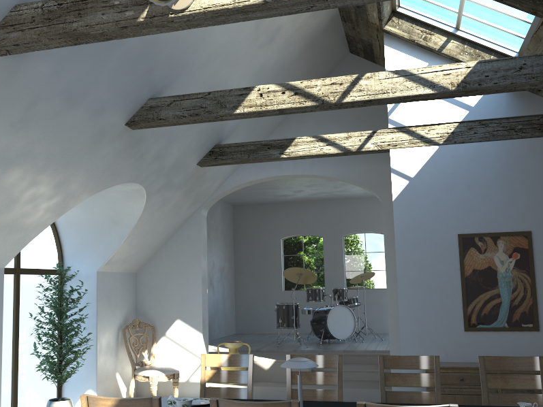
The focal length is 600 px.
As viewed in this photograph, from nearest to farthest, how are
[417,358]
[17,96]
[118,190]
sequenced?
[17,96], [417,358], [118,190]

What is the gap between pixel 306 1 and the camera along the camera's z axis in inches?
129

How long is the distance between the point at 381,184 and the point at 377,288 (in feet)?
17.9

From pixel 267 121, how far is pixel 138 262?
2724mm

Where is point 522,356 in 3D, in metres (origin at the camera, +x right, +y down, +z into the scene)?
(1.89, 1.16, 4.64)

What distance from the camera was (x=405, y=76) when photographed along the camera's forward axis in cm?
507

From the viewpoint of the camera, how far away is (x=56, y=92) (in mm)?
4542

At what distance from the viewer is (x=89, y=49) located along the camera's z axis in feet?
14.6

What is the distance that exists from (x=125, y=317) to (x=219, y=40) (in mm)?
4416

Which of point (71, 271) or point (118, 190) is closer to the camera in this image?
point (118, 190)

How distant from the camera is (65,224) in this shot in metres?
7.69

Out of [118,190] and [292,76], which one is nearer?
[118,190]

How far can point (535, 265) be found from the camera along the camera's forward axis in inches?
256

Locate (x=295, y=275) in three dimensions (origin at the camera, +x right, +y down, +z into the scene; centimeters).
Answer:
(43, 133, 1109)

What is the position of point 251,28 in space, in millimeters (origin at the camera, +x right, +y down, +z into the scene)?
(-198, -1735, 6025)

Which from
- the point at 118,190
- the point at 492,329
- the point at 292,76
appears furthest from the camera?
the point at 292,76

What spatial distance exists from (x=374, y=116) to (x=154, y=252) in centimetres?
367

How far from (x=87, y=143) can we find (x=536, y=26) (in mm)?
4300

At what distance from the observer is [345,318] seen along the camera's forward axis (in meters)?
11.0

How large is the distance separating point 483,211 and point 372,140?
1446mm

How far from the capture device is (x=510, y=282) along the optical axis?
6.53m

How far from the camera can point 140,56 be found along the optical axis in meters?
5.00

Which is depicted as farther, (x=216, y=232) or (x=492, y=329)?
(x=216, y=232)
